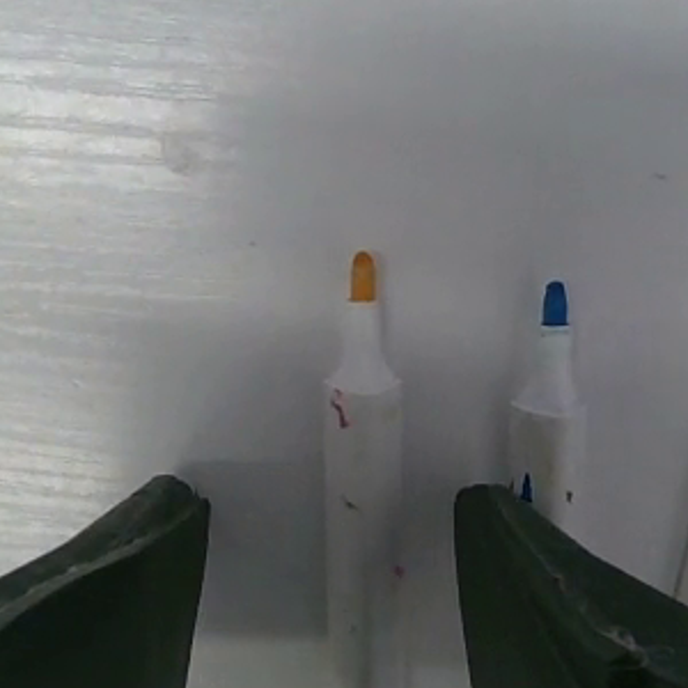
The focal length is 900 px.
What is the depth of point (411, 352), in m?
0.149
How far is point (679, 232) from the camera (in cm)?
14.6
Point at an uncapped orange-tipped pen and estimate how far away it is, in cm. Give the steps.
Position in the image: (363, 576)
Endpoints: (327, 569), (405, 567)
Size in pixels = √((405 - 327)² + (569 - 567)²) = 78 px
True size ≈ 1.4 cm
Depth = focal length × true size / size in pixels = 900 × 1.4 / 78 = 16.2 cm
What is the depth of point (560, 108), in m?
0.141
